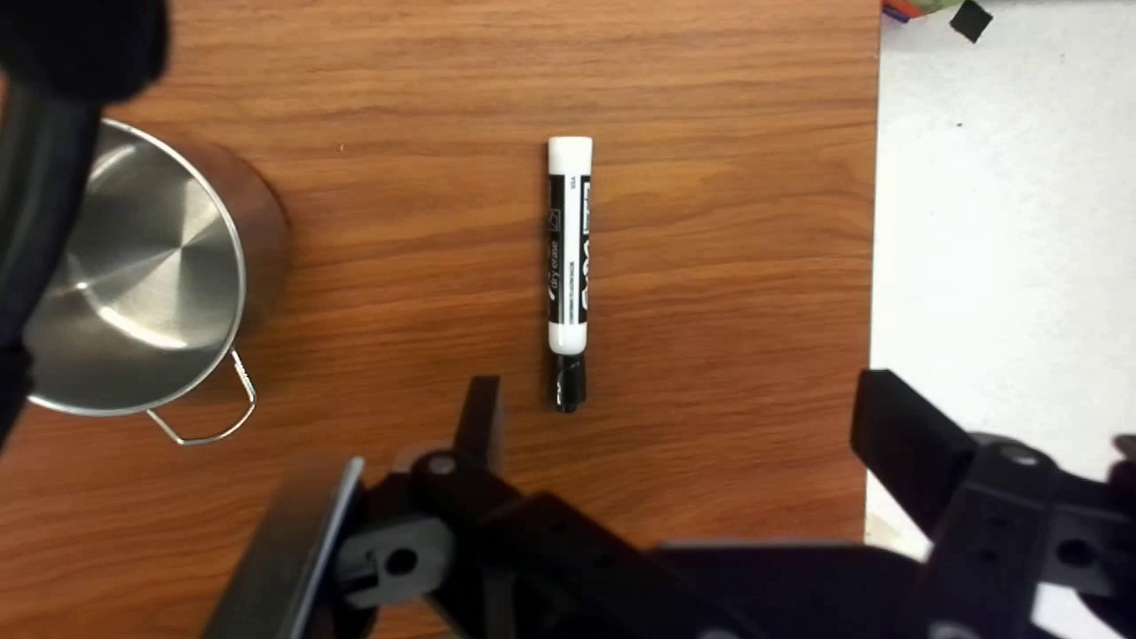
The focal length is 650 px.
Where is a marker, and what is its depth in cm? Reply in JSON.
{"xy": [570, 149], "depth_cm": 27.0}
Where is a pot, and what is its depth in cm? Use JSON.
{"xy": [167, 278], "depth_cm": 27.4}
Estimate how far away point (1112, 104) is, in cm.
100.1
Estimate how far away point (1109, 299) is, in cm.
106.8
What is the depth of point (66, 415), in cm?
28.0
